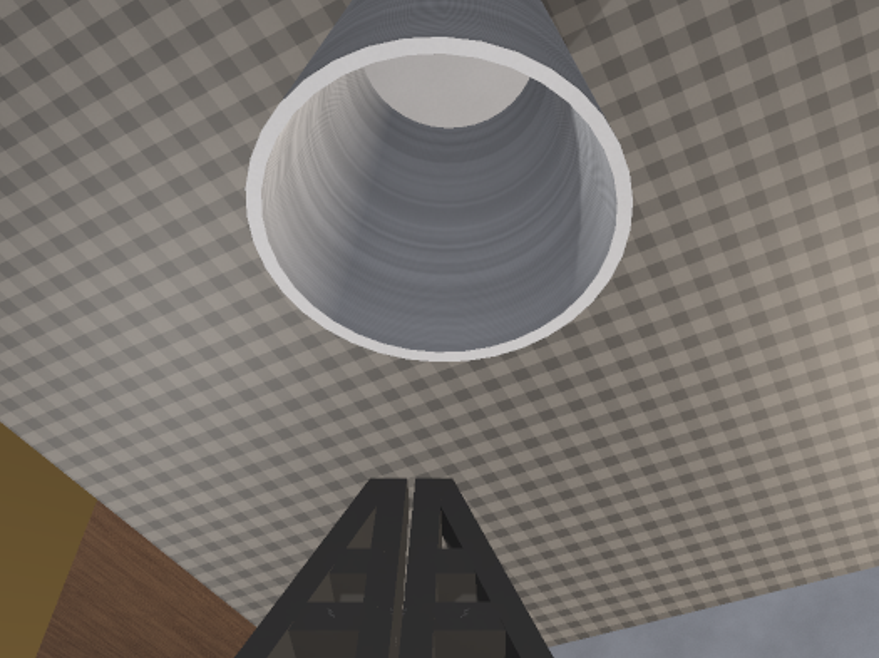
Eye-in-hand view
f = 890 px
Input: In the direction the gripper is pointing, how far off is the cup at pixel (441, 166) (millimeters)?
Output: ~137 millimeters
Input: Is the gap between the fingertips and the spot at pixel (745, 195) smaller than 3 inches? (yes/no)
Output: no
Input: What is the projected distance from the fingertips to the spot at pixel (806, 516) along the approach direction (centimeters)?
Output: ~16 centimeters
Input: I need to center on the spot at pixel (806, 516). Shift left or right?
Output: right
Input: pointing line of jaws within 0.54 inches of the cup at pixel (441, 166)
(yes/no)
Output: no
